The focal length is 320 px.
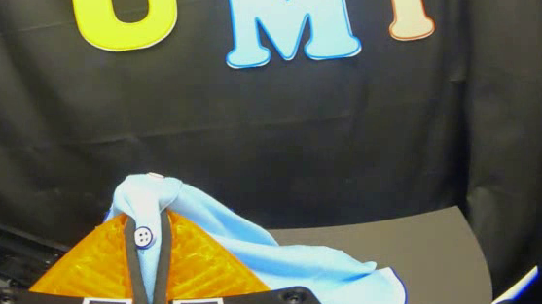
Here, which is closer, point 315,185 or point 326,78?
point 326,78

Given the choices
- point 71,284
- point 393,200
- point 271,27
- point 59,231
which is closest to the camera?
point 71,284

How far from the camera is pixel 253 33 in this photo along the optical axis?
74.1 centimetres

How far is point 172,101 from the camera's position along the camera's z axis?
2.572 feet

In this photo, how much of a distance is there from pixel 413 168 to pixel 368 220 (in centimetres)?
23.9

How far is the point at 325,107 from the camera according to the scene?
33.08 inches

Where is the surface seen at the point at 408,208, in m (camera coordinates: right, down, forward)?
(0.504, 0.247, 1.052)

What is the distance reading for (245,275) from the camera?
0.100 m

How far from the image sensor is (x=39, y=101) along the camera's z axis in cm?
67.5

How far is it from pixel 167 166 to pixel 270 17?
53.0cm

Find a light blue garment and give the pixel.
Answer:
(303, 275)

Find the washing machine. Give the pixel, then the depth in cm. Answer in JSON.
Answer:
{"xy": [1, 270], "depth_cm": 44.3}

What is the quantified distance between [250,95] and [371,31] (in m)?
0.383

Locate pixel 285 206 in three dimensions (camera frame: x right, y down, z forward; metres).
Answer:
(0.052, 0.188, 0.961)

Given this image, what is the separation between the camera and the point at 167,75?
75.5cm

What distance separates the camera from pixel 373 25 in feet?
2.511

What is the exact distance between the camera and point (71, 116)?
0.723 metres

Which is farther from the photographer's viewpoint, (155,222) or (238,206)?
(238,206)

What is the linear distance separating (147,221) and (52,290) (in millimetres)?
55
